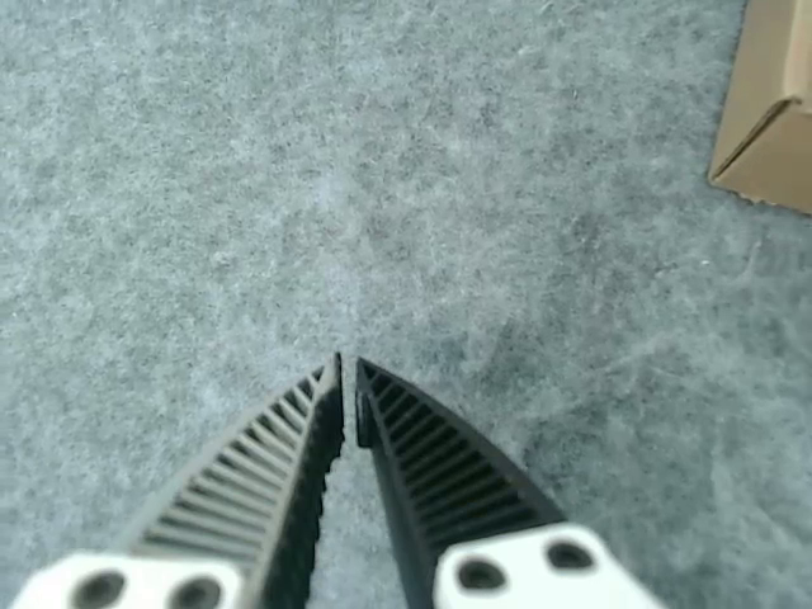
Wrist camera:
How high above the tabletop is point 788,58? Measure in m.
It's 0.044 metres up.
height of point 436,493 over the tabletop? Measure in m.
Its height is 0.070 metres.
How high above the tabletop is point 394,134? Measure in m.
Its height is 0.000 metres.
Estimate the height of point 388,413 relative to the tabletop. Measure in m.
Its height is 0.053 metres.
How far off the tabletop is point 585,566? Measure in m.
Its height is 0.083 metres.
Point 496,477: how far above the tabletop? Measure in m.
Its height is 0.069 metres.
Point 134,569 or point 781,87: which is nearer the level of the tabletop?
It's point 781,87.
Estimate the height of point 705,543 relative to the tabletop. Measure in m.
It's 0.000 metres up.
